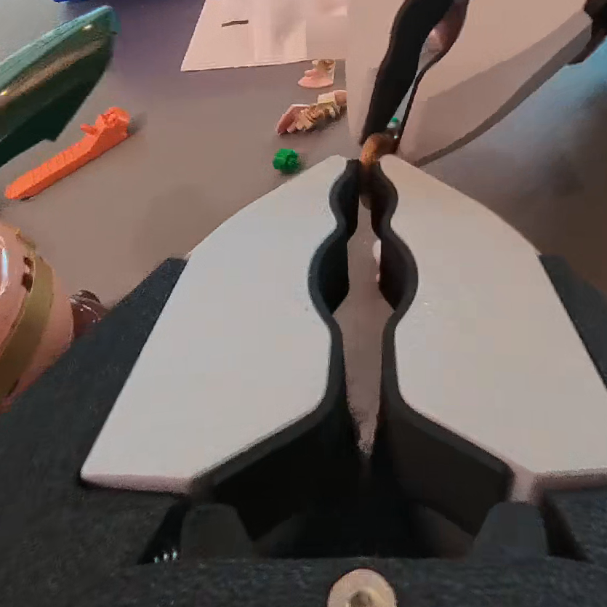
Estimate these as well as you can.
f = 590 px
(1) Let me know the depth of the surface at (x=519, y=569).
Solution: Roughly 55 millimeters from the viewpoint.
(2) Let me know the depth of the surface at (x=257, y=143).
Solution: Roughly 267 millimeters from the viewpoint.
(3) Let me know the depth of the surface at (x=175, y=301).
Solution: Roughly 91 millimeters from the viewpoint.
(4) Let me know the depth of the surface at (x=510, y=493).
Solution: Roughly 66 millimeters from the viewpoint.
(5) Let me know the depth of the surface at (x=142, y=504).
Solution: Roughly 69 millimeters from the viewpoint.
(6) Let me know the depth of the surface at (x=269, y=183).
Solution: Roughly 249 millimeters from the viewpoint.
